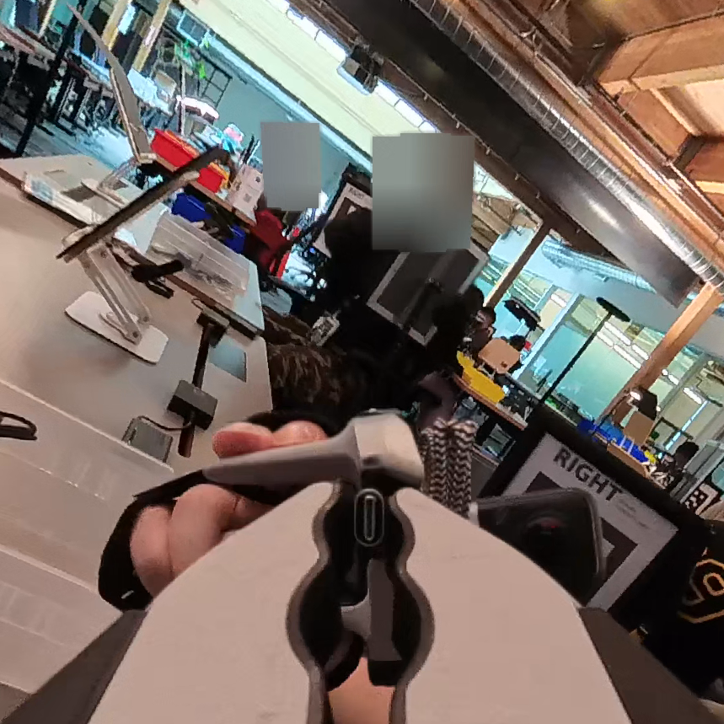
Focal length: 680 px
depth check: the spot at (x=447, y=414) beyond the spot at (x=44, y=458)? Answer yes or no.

Yes.

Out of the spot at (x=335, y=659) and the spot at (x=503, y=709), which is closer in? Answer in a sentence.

Between the spot at (x=335, y=659) and the spot at (x=503, y=709), the lens is nearest to the spot at (x=503, y=709).

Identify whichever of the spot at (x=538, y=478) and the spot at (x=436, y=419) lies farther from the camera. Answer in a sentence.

As for the spot at (x=538, y=478) and the spot at (x=436, y=419), the farther away is the spot at (x=436, y=419).

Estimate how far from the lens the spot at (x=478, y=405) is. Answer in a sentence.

The spot at (x=478, y=405) sits 5068 millimetres from the camera.

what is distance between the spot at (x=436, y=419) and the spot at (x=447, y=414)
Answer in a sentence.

The vector from the spot at (x=436, y=419) to the spot at (x=447, y=414) has a length of 237 millimetres.

